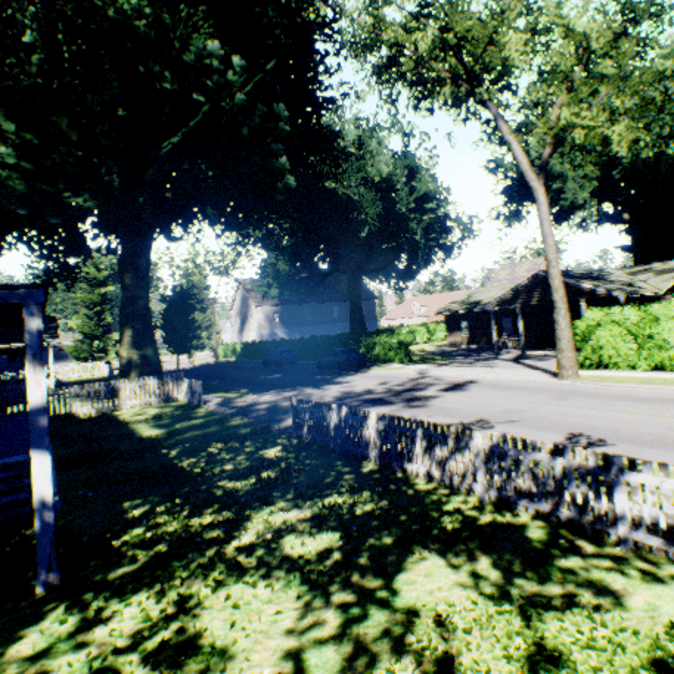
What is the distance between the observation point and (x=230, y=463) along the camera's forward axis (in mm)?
13174

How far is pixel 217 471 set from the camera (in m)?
12.6

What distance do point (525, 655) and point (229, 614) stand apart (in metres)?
3.49

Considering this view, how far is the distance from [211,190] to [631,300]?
2942 cm

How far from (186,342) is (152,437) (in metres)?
21.4

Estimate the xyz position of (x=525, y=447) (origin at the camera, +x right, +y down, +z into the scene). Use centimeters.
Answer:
(316, 181, 807)

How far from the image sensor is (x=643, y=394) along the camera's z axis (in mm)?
16874

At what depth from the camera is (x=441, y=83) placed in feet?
78.2

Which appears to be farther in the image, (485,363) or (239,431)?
(485,363)

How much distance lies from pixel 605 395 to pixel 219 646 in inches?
631

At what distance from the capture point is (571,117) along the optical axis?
1935 cm

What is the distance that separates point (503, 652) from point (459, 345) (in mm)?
43506

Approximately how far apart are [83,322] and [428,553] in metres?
64.4

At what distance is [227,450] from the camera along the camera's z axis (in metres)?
14.7

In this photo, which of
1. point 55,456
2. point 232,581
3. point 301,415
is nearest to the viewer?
point 232,581

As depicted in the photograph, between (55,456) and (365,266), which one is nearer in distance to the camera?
(55,456)

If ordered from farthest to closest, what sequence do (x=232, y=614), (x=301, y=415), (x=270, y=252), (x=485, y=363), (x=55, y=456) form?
(x=270, y=252)
(x=485, y=363)
(x=55, y=456)
(x=301, y=415)
(x=232, y=614)

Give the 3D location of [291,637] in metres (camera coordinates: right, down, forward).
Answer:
(-0.52, 3.38, 5.71)

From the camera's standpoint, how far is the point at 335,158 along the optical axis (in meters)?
38.3

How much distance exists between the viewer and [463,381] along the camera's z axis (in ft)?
78.7

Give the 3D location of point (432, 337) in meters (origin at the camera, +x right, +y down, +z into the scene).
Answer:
(12.09, -0.26, 59.67)

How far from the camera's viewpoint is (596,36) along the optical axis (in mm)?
19733
